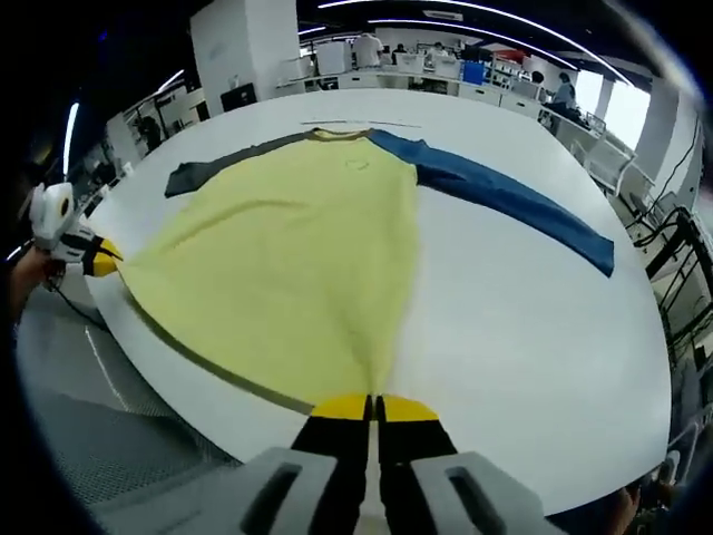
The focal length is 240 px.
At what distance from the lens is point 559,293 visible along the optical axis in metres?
0.17

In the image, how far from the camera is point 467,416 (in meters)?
0.12

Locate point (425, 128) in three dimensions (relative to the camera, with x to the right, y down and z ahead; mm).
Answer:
(115, -325, 399)

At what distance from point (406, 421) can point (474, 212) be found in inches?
8.85

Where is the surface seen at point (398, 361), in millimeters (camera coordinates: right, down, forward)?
(18, 49, 144)

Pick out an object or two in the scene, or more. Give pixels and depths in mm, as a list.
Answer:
- tabletop [524, 369]: 133 mm
- blue sleeve [501, 201]: 240 mm

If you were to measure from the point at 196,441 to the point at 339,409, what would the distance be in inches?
5.04

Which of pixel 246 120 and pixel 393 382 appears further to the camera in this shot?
pixel 246 120

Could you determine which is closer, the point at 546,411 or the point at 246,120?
the point at 546,411

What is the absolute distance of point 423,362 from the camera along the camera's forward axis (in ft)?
0.47

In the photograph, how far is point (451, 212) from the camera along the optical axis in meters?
0.23

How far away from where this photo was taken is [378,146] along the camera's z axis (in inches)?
12.87

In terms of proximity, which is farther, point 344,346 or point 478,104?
point 478,104

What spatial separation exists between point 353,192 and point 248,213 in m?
0.13

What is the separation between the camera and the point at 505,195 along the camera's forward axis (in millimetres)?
244

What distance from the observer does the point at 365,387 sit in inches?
5.07

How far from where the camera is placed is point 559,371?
127mm

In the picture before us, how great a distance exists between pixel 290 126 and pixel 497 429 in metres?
0.65
